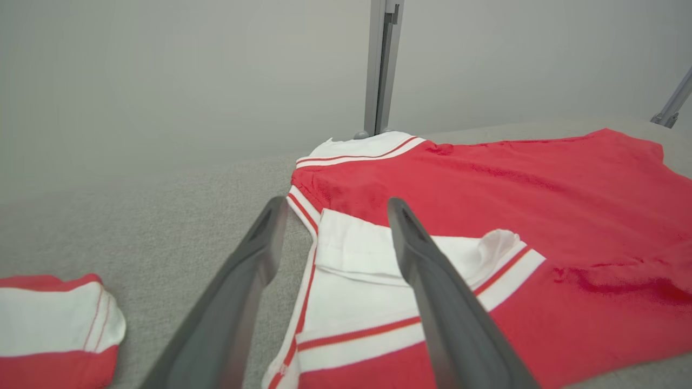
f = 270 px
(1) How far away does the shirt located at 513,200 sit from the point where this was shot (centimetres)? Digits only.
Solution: 23.8
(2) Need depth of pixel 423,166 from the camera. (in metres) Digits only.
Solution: 0.288
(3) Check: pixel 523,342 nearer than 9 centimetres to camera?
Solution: no
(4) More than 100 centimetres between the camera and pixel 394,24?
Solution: no
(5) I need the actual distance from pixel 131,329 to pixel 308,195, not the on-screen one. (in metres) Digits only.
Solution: 0.146
